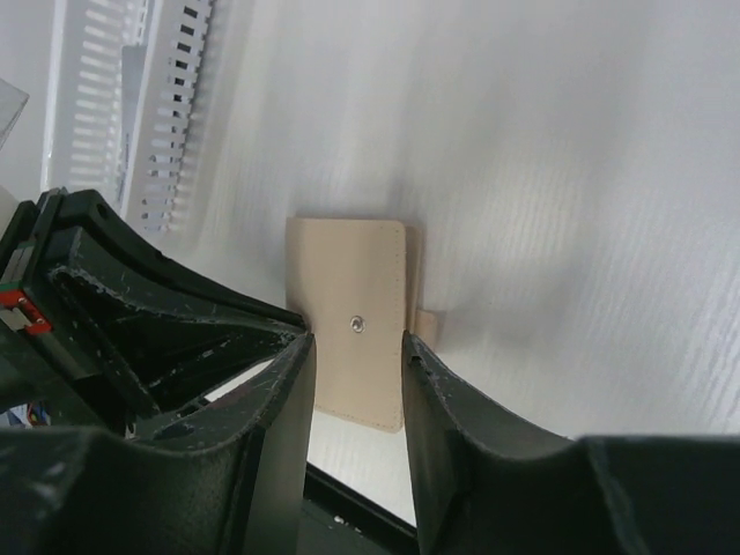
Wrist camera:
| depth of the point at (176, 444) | 2.5 in |
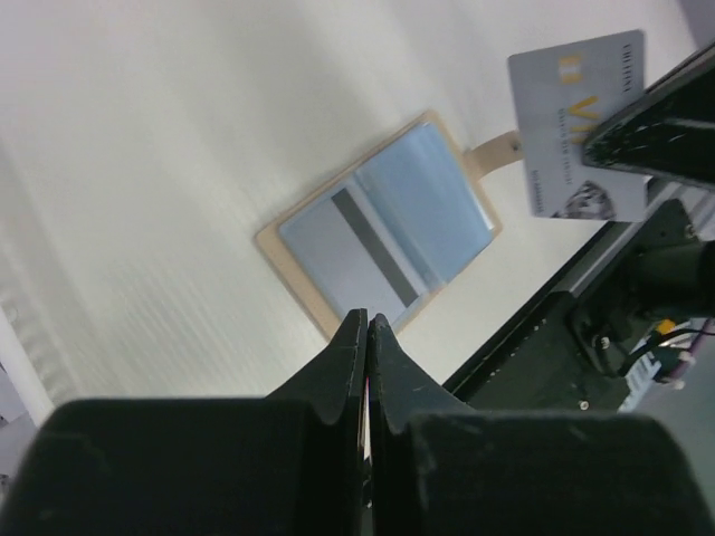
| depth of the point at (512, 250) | 13.2 in |
